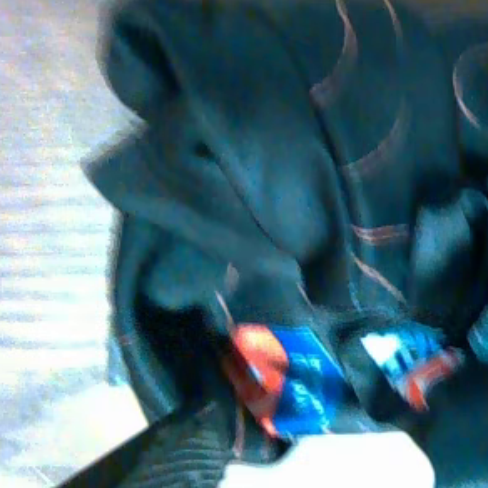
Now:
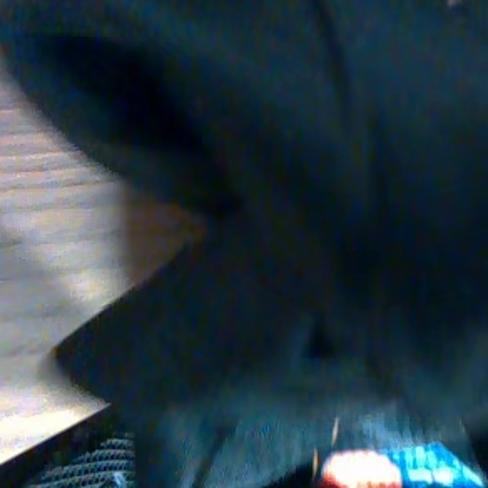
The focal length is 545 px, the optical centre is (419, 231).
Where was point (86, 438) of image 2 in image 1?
on the gripper
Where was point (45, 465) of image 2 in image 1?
on the gripper
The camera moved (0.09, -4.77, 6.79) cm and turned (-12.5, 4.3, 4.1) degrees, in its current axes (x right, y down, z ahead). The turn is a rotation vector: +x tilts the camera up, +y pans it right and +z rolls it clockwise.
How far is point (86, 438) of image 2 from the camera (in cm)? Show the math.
Match in image 1: it moves with the camera, so can't triangulate
Depth ≈ 7.7 cm
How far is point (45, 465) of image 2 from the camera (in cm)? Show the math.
Match in image 1: it moves with the camera, so can't triangulate
Depth ≈ 6.8 cm
